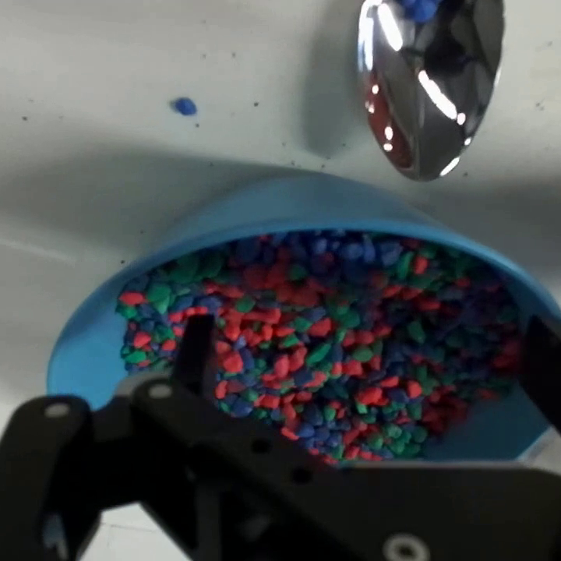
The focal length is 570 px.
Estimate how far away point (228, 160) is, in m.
0.20
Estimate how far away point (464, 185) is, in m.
0.21
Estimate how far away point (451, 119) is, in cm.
16.2
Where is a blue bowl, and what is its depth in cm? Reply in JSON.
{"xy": [308, 201], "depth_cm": 16.0}
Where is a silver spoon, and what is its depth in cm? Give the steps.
Position in the image: (427, 63)
Edge pixels: (363, 90), (492, 90)
Size in the image = 492 - 363 = 129 px
Physical size ≈ 3.7 cm
Depth = focal length · physical size / size in the image = 570 · 3.7 / 129 = 16.3 cm
